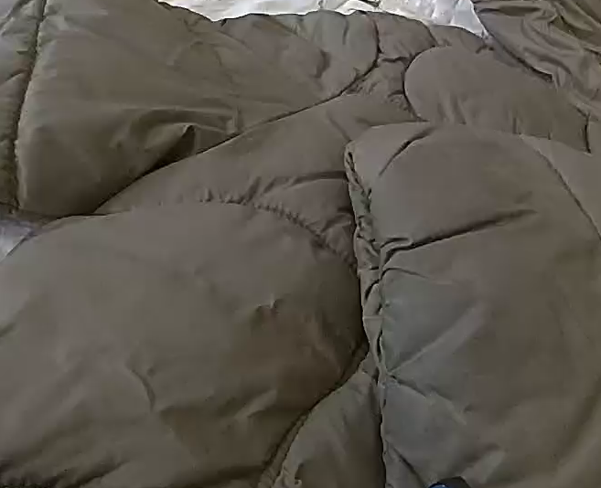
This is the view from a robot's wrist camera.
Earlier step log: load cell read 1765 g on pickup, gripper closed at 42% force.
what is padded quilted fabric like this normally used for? Keeping someone warm
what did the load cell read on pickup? 1765 g
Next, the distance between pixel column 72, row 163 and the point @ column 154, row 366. Roughly 0.077 meters.
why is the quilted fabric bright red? It isn't red; the quilted fabric is a dull grey-brown.
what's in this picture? A puffy, quilted grey-brown fabric item with curved stitching fills most of the view, with some pale material behind it at the top.
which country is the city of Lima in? Peru
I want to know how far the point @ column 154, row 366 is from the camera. Roughly 0.122 meters from the viewpoint.
